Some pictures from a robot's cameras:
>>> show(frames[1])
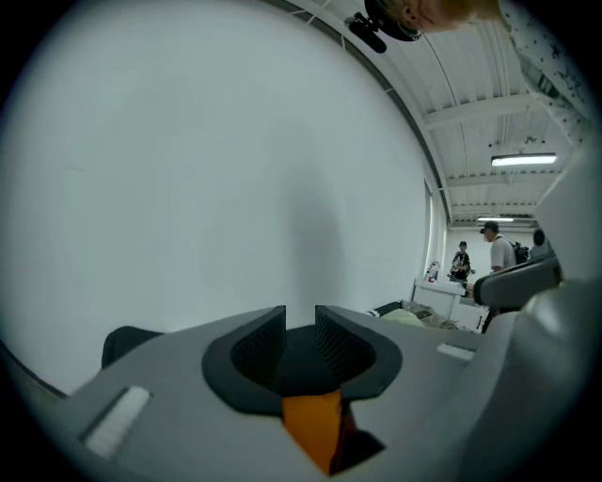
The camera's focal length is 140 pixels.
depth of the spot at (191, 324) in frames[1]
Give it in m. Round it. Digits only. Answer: 0.27
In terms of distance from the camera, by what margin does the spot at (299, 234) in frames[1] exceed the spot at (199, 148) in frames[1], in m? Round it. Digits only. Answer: 0.17
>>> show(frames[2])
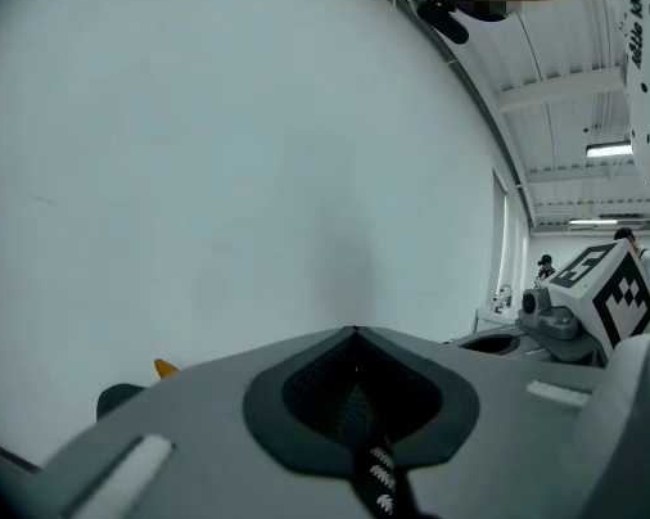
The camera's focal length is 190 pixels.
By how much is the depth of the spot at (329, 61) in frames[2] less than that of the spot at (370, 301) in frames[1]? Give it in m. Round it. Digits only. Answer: 0.23
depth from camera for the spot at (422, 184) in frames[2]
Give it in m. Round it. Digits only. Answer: 0.75
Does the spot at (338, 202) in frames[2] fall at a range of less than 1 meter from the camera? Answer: yes
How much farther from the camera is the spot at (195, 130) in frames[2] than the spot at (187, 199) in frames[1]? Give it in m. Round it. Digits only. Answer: 0.08
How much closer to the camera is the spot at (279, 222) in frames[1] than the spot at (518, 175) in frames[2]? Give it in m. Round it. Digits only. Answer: 1.43
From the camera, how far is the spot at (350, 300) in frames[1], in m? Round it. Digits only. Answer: 0.60
